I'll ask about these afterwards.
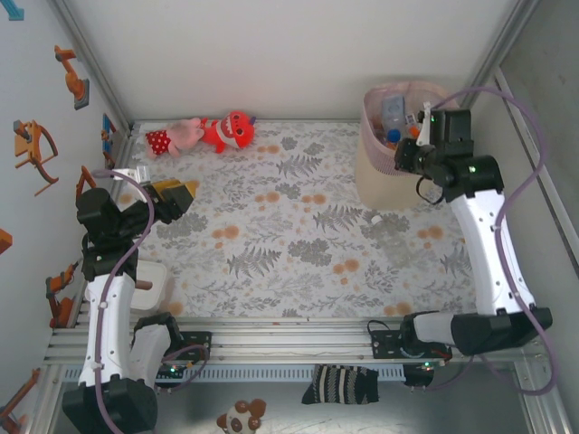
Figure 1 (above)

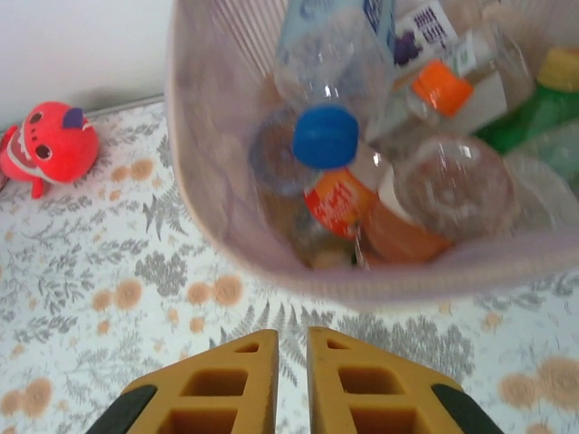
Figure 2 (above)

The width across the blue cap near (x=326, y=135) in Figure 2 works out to 0.031 m.
